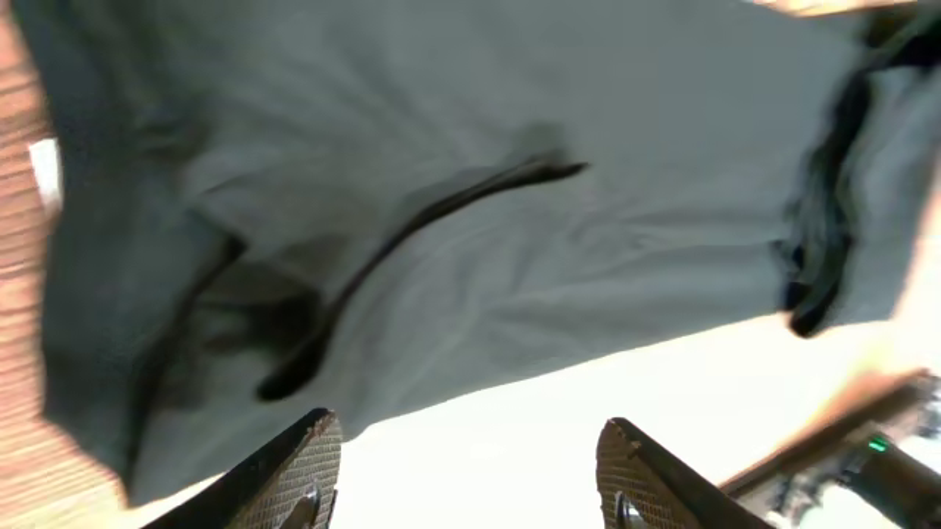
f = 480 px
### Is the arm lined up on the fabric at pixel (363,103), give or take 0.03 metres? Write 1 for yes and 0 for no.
0

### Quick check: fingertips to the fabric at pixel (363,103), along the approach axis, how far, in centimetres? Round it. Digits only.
11

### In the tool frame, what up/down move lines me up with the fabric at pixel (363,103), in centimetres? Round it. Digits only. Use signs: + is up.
5

